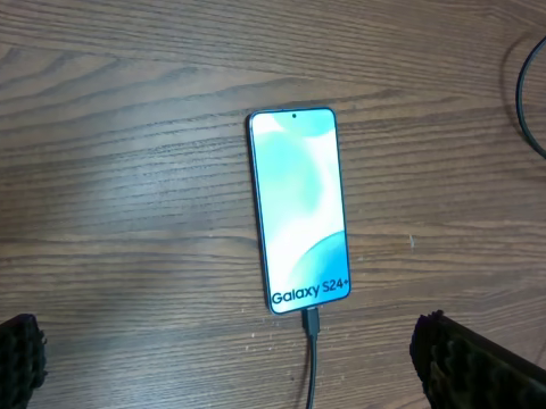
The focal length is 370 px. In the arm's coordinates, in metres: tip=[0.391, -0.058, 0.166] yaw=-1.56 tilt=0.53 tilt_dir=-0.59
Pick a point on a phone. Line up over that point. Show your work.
Phone: pixel (294, 140)
Where the gripper would land: (139, 246)
Offset right in the image: about 0.113 m
Offset up in the image: about 0.080 m
Image right, in the arm's axes = (cos(yaw), sin(yaw)) = (cos(-1.56), sin(-1.56)) = (0.011, -1.000)
Image up, in the arm's axes = (-sin(yaw), cos(yaw)) = (1.000, 0.011)
Move = offset right * image right + offset up * image up = 0.113 * (0.011, -1.000) + 0.080 * (1.000, 0.011) = (0.081, -0.112) m
New position = tip + move = (0.391, -0.058) + (0.081, -0.112) = (0.472, -0.170) m
Distance to move = sqrt(0.081^2 + (-0.112)^2) = 0.138 m
Lined up to begin with (within 0.02 m)? 0.138 >= 0.02, so no
